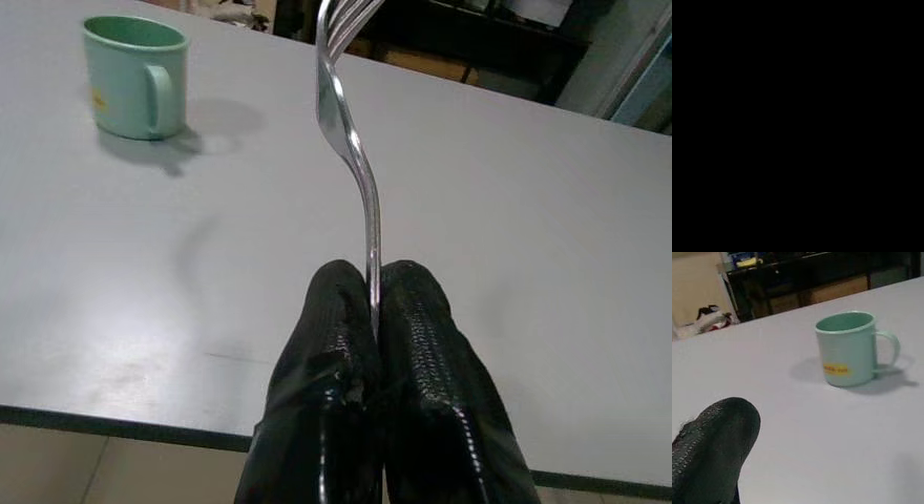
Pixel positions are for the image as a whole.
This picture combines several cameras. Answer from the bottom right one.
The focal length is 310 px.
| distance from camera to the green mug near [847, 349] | 35 cm |
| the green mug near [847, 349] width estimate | 9 cm |
